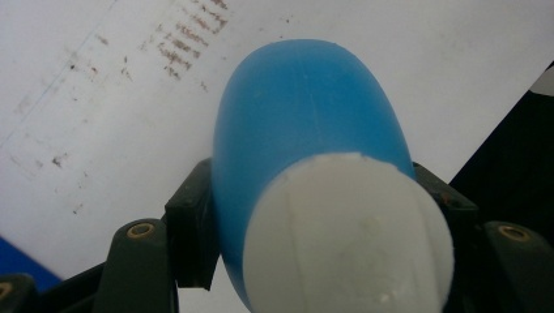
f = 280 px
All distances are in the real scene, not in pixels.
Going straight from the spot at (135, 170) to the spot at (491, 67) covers 304 millimetres.
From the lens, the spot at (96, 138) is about 225 millimetres away.
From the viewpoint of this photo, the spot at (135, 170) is 228 millimetres away.
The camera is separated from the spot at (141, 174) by 228 millimetres.
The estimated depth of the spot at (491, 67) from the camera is 232 millimetres.
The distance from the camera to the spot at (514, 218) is 307 millimetres.
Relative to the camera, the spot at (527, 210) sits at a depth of 304 millimetres.
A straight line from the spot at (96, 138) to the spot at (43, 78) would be 61 millimetres long.
